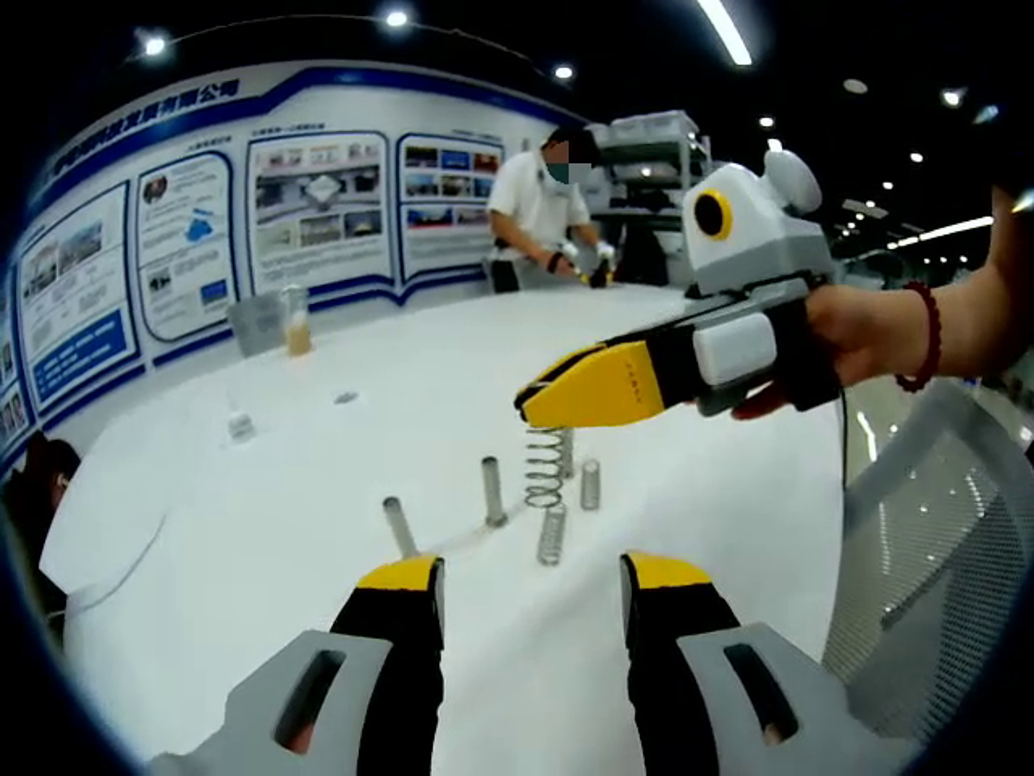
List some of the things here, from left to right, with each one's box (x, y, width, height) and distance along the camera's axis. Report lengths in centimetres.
1. gray mesh chair: [228, 293, 56, 64], 119.6 cm
2. clear plastic bottle: [281, 285, 31, 72], 68.6 cm
3. metal cylinder: [383, 496, 37, 62], 18.4 cm
4. metal cylinder: [481, 456, 26, 71], 24.3 cm
5. metal cylinder: [538, 504, 29, 62], 22.4 cm
6. metal cylinder: [580, 459, 21, 52], 27.0 cm

